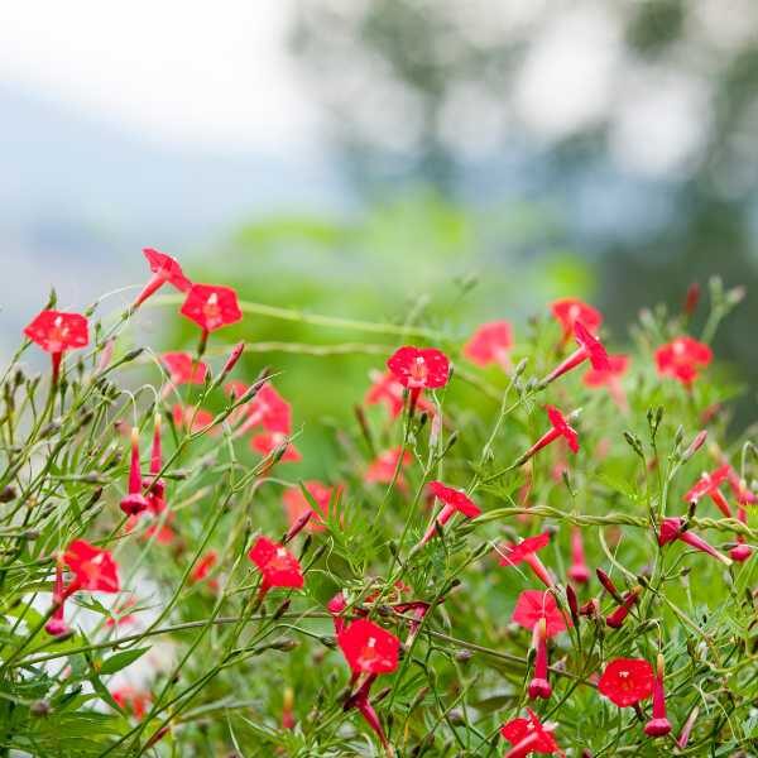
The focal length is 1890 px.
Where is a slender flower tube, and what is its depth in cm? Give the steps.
Pixel: (658, 705)
Edge pixels: (657, 735), (660, 653)
Span in the image = √((660 − 657)² + (735 − 653)²) = 82 px
Real span ≈ 2.7 cm
Distance from the camera = focal length × real span ÷ span in the image = 1890 × 2.7 ÷ 82 = 62.2 cm
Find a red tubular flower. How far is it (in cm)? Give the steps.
Pixel: (134, 481)
Edge pixels: (134, 514), (135, 427)
Span in the image = √((135 − 134)² + (514 − 427)²) = 87 px
Real span ≈ 2.8 cm
Distance from the camera = focal length × real span ÷ span in the image = 1890 × 2.8 ÷ 87 = 60.8 cm
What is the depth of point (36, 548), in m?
0.627
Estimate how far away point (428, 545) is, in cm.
63.4
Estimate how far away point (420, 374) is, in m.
0.654
